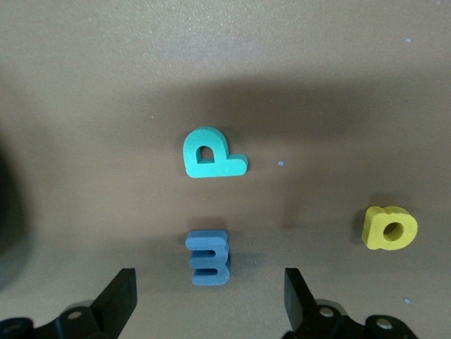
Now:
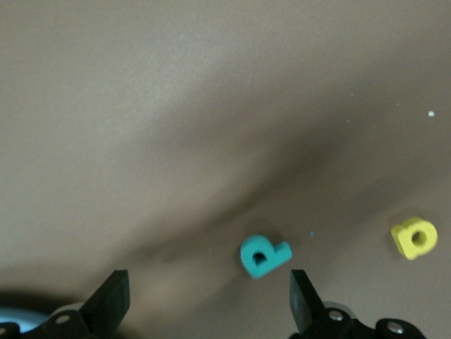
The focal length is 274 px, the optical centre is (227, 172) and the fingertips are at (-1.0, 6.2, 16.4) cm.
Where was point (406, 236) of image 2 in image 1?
[382, 221]
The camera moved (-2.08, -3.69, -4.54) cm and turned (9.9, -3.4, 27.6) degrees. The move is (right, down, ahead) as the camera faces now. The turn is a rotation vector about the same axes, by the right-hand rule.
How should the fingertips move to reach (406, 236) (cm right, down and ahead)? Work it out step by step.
Match in image 1: (382, 221)
Lens distortion: small
Corrected for the turn = (382, 221) rotated by (-9.9, 3.4, -27.6) degrees = (425, 185)
Disparity in y = 185 − 236 = -51 px
Pixels from centre = 185 − 172 = 13 px
Depth = (focal length × move down − pixels from centre × move ahead) / disparity = (274 × (-3.69) − 13 × (-4.54)) / (-51) = (-1011.06 − (-59.02)) / (-51) = -952.04 / (-51) = 18.7 cm
Right of the camera ≈ 12.4 cm
Down from the camera ≈ 4.4 cm
From the fingertips = (right, down, depth) − fingertips = (12.4, 4.4, 18.7) − (-1.0, 6.2, 16.4) = (13.4, -1.8, 2.3) cm
Between the fingers? no
